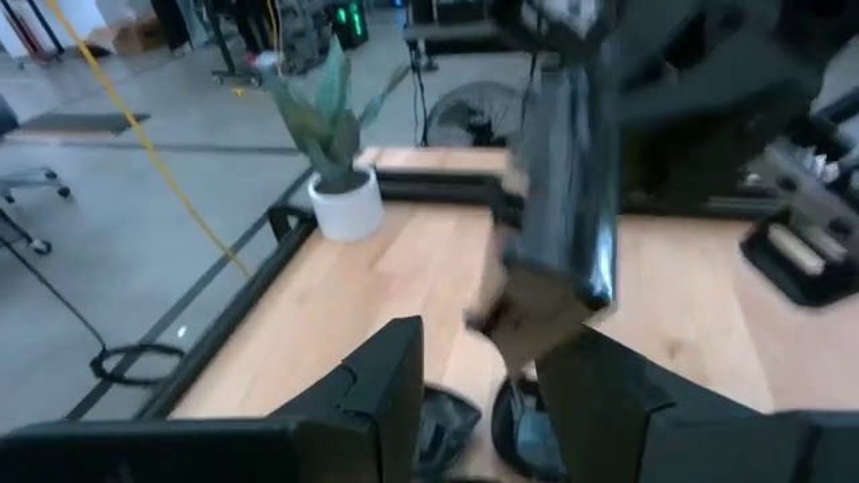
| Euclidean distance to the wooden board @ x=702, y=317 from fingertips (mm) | 431 |
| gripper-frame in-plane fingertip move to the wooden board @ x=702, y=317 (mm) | right 266, down 165 |
